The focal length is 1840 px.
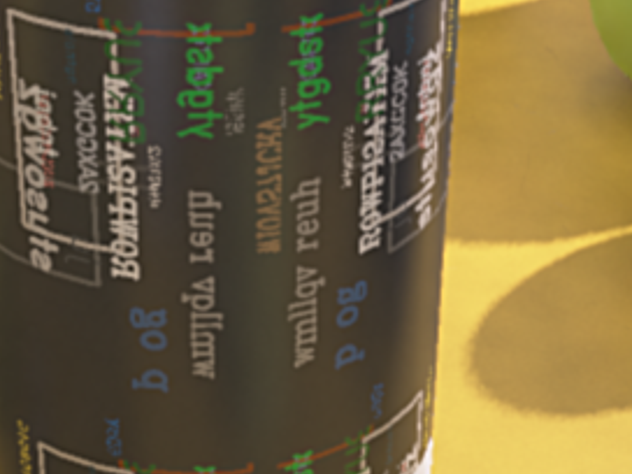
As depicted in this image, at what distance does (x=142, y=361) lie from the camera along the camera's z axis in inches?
11.79

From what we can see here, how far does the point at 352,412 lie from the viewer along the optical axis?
0.315 meters

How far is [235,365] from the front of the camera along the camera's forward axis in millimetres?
300

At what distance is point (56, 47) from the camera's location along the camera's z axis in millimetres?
275

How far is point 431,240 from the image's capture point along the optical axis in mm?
317

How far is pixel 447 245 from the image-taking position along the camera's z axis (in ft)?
1.603

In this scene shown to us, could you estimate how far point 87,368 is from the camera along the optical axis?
0.996ft
